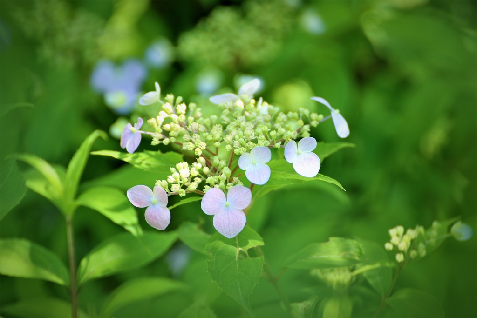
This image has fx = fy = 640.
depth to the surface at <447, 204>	43 cm.
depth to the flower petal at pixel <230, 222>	24 cm.
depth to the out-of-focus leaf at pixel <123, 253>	30 cm.
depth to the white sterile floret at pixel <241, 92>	28 cm.
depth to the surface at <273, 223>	44 cm.
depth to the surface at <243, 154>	25 cm.
